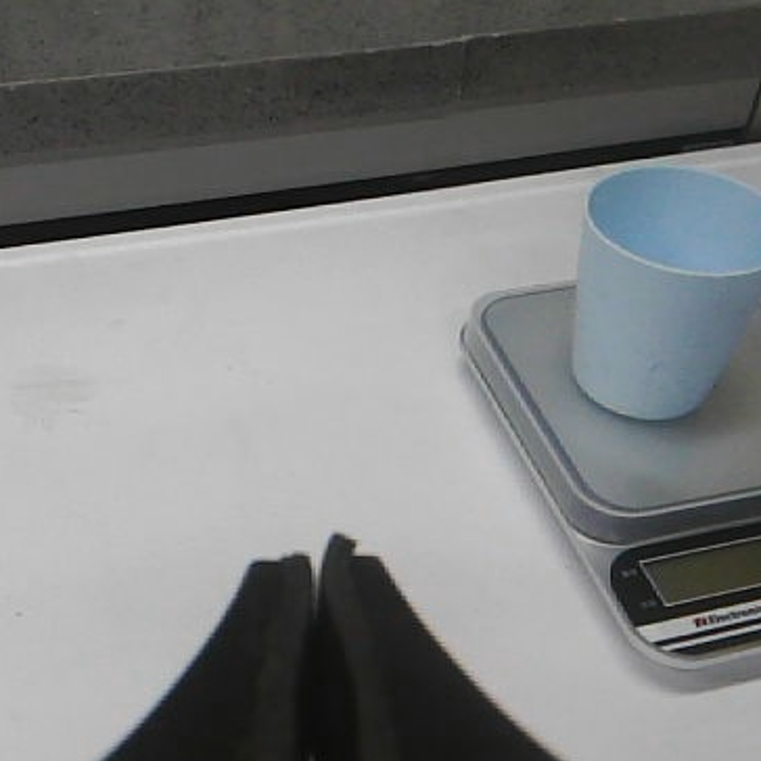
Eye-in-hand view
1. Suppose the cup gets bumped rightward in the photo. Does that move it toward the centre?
No.
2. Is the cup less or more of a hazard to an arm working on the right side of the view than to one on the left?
More.
